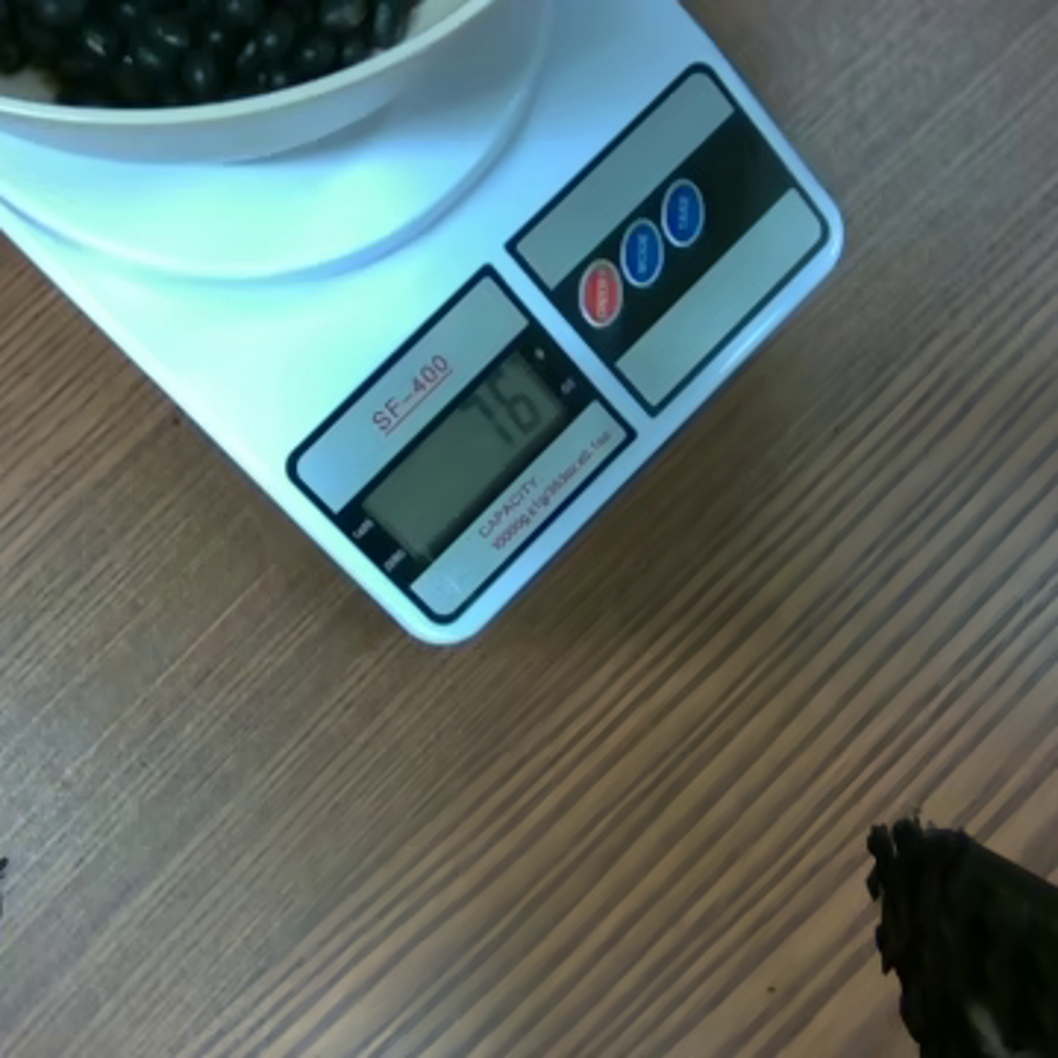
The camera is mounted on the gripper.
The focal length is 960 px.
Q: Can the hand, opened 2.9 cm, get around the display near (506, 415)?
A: Yes
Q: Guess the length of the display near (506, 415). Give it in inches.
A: 2.0 in
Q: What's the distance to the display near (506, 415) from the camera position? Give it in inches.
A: 9.0 in
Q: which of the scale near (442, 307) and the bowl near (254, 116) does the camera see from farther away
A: The scale
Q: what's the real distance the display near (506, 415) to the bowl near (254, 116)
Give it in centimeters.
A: 10.4 cm
